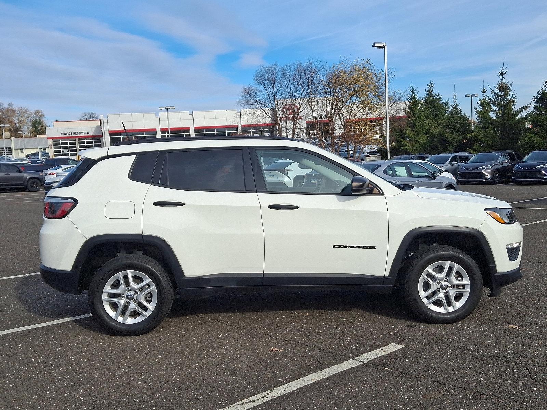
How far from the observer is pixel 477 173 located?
984 inches

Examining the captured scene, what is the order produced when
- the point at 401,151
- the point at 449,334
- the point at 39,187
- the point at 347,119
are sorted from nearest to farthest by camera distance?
the point at 449,334
the point at 39,187
the point at 347,119
the point at 401,151

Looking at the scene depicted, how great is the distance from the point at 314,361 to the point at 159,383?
121cm

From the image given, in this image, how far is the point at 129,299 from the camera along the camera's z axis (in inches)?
186

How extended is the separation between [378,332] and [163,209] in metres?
2.28

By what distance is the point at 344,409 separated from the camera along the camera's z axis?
331 centimetres

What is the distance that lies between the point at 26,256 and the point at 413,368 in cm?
740

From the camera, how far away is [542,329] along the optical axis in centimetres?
464

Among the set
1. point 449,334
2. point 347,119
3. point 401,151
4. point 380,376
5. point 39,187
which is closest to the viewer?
point 380,376

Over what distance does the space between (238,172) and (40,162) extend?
45.7 meters

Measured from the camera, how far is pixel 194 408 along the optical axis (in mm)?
3385

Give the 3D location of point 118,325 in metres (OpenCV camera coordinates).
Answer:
(-1.45, 1.12, 4.73)

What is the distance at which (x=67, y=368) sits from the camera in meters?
4.10

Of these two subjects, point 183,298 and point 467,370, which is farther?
point 183,298

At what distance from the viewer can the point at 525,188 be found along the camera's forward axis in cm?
2170

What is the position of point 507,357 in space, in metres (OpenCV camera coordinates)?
(1.85, 1.21, 4.03)

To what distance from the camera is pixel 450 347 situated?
168 inches

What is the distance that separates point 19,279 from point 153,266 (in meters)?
3.64

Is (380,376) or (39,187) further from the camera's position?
(39,187)

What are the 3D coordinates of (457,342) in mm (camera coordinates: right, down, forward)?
(1587, 1192, 4395)

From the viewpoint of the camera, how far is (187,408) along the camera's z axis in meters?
3.39

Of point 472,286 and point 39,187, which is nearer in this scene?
point 472,286

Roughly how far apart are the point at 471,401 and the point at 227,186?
2722 mm
